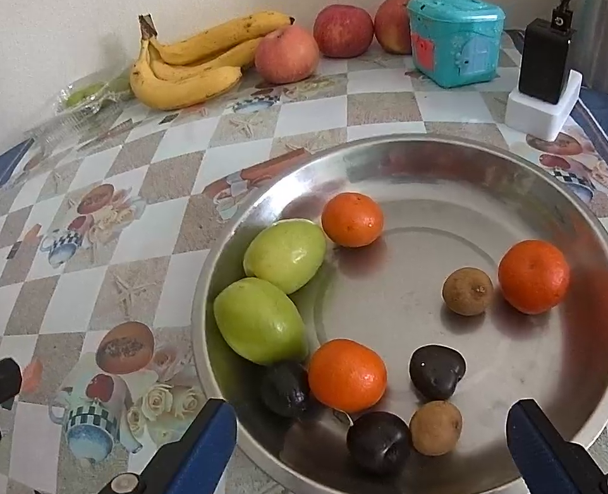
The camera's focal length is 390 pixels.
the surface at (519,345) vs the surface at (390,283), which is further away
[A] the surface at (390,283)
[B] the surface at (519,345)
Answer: [A] the surface at (390,283)
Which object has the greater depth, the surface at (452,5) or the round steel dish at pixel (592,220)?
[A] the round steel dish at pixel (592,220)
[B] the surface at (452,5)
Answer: [B] the surface at (452,5)
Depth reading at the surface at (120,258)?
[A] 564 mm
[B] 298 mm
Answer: [B] 298 mm
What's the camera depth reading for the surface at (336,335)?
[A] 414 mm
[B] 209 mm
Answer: [B] 209 mm
